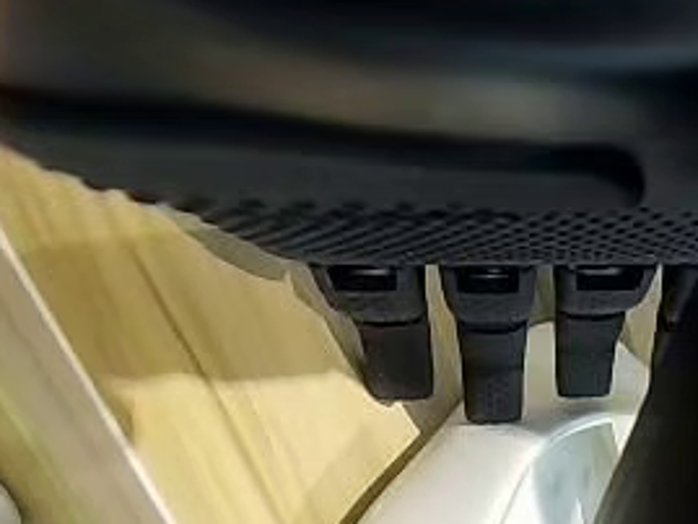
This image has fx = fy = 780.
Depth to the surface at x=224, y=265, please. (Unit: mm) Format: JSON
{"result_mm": 157}
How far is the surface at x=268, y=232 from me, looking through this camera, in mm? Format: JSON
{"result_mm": 88}
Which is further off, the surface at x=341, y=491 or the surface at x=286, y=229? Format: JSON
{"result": "surface at x=341, y=491"}
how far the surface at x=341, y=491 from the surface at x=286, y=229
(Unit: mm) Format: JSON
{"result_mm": 107}
